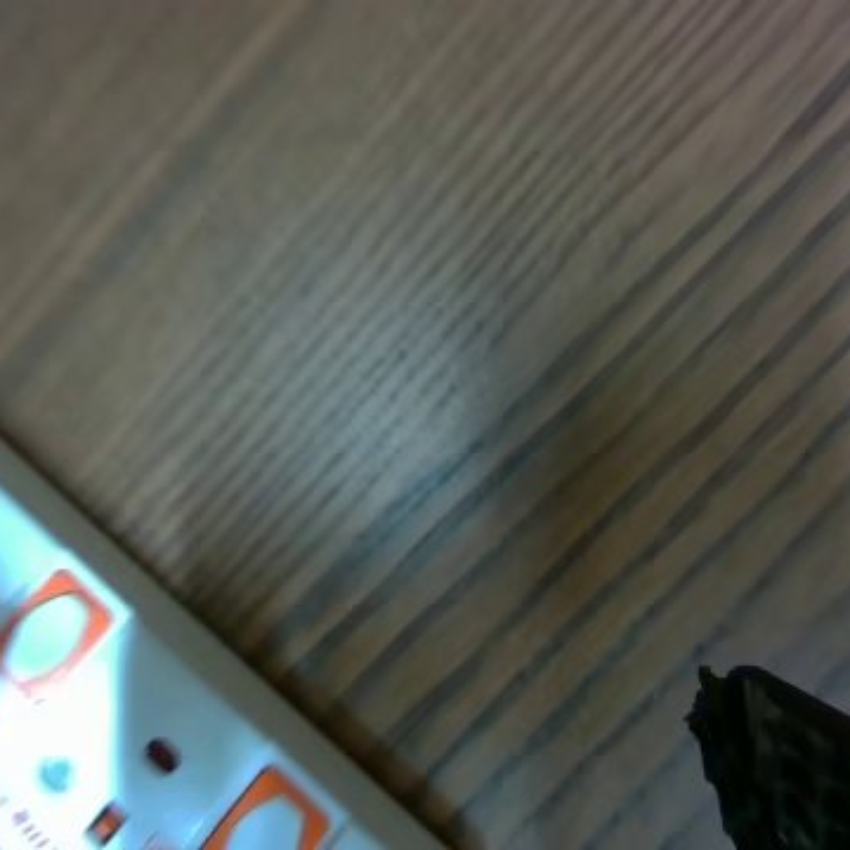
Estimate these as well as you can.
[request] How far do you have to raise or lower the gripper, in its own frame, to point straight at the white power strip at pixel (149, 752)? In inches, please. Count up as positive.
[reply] -1.7
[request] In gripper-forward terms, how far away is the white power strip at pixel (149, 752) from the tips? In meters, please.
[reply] 0.031
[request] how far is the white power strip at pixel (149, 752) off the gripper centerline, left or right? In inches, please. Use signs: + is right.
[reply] -1.4
